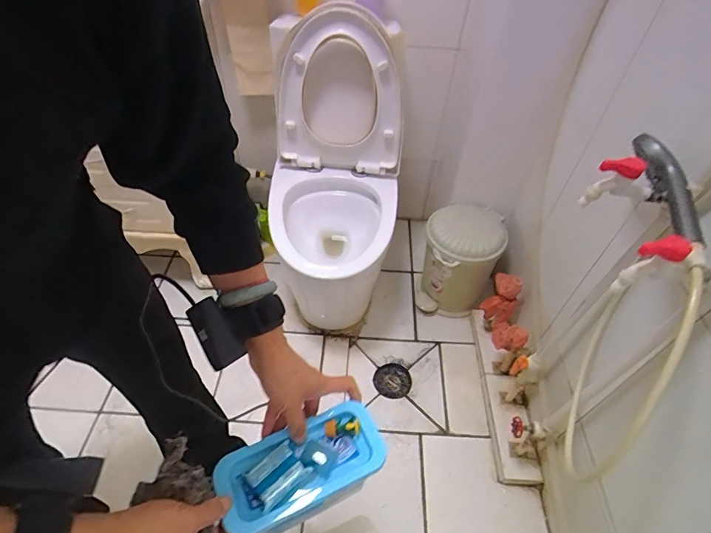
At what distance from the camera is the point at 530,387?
1118mm

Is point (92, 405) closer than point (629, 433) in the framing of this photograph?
No

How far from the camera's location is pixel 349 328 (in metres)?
1.365

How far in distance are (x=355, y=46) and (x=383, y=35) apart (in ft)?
0.250

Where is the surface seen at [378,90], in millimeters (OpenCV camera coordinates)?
(62, -482, 1125)

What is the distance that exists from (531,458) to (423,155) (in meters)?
1.088

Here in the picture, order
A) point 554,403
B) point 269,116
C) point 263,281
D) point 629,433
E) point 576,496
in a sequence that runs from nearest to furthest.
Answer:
point 263,281 < point 629,433 < point 576,496 < point 554,403 < point 269,116

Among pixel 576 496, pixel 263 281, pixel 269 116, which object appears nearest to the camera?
pixel 263 281

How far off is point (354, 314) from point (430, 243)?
13.81 inches

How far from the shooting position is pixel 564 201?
1.119 meters

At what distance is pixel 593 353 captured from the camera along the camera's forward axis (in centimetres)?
85.0

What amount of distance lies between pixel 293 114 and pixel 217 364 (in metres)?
0.953

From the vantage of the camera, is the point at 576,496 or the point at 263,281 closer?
the point at 263,281

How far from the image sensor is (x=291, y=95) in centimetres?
116.4

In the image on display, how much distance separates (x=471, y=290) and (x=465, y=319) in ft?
0.378

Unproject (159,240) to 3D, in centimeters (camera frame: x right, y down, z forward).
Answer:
(-60.4, -8.1, 126.6)

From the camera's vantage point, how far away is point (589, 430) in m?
0.862

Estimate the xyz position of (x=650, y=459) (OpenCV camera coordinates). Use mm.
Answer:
(522, 342, 728)

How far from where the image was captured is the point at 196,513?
376 mm

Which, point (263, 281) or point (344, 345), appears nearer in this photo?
point (263, 281)

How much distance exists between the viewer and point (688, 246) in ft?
1.651

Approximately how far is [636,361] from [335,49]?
0.979 meters

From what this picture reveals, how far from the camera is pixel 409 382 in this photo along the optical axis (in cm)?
126.8
